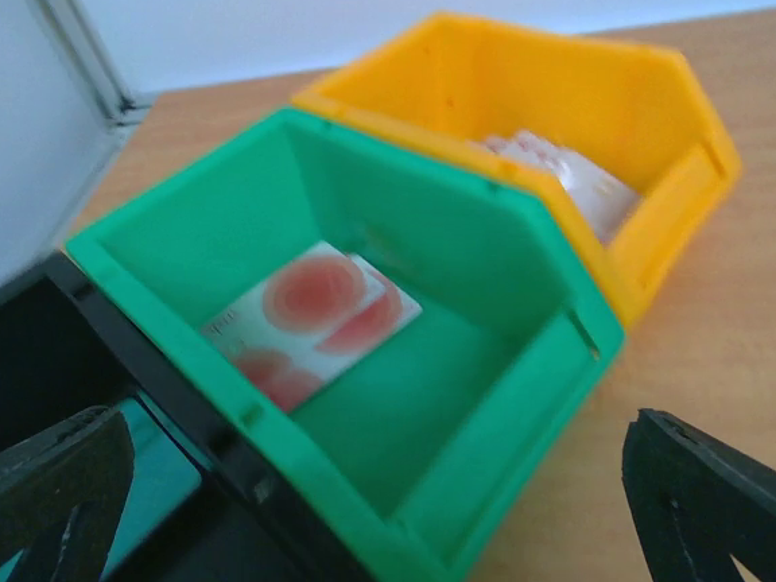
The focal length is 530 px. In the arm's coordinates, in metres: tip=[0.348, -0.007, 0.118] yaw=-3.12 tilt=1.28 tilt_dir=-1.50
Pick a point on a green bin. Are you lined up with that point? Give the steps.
Green bin: at (412, 454)
Going straight down, the gripper lands at: (410, 550)
Offset right in the image ~ -0.003 m
Offset up in the image ~ 0.049 m
Image right, in the arm's axes = (cos(yaw), sin(yaw)) = (cos(-3.12), sin(-3.12)) = (-1.000, -0.022)
Image up, in the arm's axes = (-sin(yaw), cos(yaw)) = (0.022, -1.000)
Move = offset right * image right + offset up * image up = -0.003 * (-1.000, -0.022) + 0.049 * (0.022, -1.000) = (0.004, -0.049) m
Target = tip + move = (0.348, -0.007) + (0.004, -0.049) = (0.352, -0.056) m
Length of the move = sqrt(0.004**2 + (-0.049)**2) = 0.049 m
Lined up (within 0.02 m)? 0.049 >= 0.02, so no
